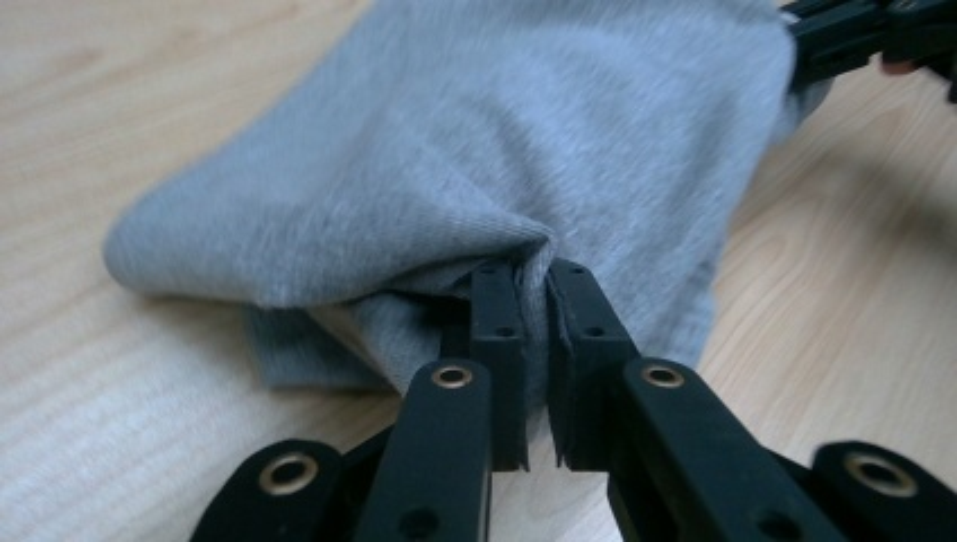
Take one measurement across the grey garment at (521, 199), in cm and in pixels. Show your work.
True span ≈ 17.2 cm
Endpoints: (143, 199), (739, 199)
Span in pixels = 739 - 143 = 596 px
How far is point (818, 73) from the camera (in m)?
0.188
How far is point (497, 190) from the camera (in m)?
0.116
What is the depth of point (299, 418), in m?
0.129
